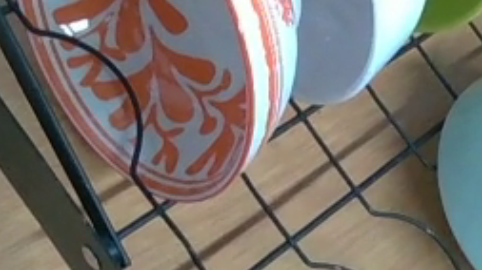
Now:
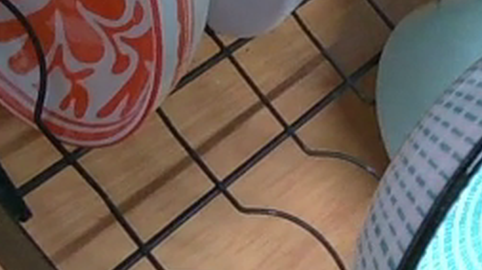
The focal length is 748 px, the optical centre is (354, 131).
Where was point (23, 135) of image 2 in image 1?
[117, 185]
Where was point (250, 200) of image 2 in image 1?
[317, 255]
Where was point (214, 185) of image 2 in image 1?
[285, 239]
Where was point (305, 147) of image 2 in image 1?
[369, 207]
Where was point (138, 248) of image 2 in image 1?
out of view
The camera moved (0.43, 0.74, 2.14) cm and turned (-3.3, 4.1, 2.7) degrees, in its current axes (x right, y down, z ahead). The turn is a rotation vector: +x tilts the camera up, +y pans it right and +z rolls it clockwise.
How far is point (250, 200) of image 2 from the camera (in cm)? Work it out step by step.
Same point in image 1: (317, 255)
Lens distortion: small
With the camera's turn undone = (317, 255) rotated by (3.3, -4.1, -2.7) degrees = (268, 215)
Shift in x = 268 − 250 = 18 px
Pixels from centre = 268 − 354 = -86 px
Depth = (focal length × move right − pixels from centre × move ahead) / shift = (748 × 0.43 − (-86) × 2.14) / 18 = (321.64 − (-184.04)) / 18 = 505.68 / 18 = 28.1 cm
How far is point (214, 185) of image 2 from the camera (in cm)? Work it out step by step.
Same point in image 1: (285, 239)
Lens distortion: small
With the camera's turn undone = (285, 239) rotated by (3.3, -4.1, -2.7) degrees = (235, 200)
Shift in x = 235 − 214 = 21 px
Pixels from centre = 235 − 354 = -119 px
Depth = (focal length × move right − pixels from centre × move ahead) / shift = (748 × 0.43 − (-119) × 2.14) / 21 = (321.64 − (-254.66)) / 21 = 576.3 / 21 = 27.4 cm
